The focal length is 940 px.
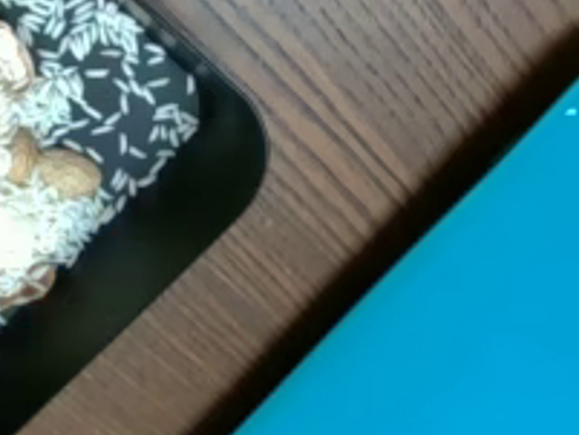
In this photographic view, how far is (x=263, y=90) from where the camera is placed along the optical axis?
290mm

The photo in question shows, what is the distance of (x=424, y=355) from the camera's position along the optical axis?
35.3 centimetres

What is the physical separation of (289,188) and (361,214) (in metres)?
0.028

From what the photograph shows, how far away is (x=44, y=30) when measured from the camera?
0.843 ft

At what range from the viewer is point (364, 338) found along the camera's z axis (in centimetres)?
34.2

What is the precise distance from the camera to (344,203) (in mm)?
316

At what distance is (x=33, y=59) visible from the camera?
0.848ft

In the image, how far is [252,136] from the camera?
0.261m

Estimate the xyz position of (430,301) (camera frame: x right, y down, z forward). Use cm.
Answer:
(4.8, 2.9, 34.2)

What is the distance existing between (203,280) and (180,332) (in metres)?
0.021

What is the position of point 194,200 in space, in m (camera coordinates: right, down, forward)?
(-0.029, -0.005, 0.277)

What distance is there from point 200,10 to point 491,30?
0.093 m

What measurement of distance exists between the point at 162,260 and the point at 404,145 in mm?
91

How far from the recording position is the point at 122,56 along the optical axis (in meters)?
0.268

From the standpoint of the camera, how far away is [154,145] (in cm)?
28.3

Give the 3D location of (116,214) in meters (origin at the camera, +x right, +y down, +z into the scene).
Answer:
(-0.055, -0.001, 0.290)

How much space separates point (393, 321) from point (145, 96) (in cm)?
12.6
